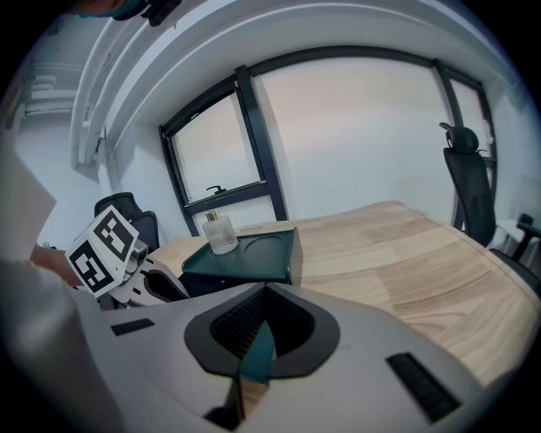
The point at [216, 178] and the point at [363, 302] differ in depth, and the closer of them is the point at [363, 302].
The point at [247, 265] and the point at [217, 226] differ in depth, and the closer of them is the point at [247, 265].
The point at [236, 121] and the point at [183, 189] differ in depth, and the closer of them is the point at [236, 121].
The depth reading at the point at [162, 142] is 83.1 centimeters.
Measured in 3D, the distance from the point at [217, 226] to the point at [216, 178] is 79.5 centimeters.
